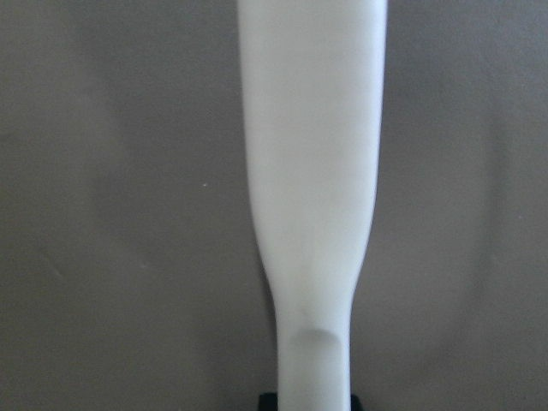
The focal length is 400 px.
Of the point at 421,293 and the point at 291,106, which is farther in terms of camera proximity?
the point at 421,293

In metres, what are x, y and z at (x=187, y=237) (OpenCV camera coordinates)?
(-0.046, 0.017, 0.205)

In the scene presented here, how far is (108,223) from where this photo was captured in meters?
0.202

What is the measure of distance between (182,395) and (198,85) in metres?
0.171

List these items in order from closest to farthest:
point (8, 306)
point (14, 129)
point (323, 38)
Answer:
point (323, 38) < point (14, 129) < point (8, 306)

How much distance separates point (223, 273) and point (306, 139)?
91 mm

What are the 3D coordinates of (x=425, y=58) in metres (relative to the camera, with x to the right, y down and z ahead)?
(0.073, -0.070, 0.190)

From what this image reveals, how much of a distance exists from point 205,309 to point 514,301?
173 millimetres

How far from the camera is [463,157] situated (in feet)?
0.665

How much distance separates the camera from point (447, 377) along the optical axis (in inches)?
9.16

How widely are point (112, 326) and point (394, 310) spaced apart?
15.5 cm

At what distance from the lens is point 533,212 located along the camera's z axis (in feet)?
0.693

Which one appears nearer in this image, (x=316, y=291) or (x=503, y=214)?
(x=316, y=291)

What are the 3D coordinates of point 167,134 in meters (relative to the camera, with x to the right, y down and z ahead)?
(-0.052, -0.034, 0.193)

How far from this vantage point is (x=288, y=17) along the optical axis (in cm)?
15.6

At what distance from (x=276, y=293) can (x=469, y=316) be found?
0.125m

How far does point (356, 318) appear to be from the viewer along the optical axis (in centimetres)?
22.1

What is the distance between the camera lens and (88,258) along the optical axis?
0.675ft

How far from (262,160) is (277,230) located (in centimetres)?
3.0

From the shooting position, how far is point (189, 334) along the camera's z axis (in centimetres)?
21.8

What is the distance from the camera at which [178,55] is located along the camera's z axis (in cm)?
18.5

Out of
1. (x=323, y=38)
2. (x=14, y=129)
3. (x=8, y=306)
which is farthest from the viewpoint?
(x=8, y=306)
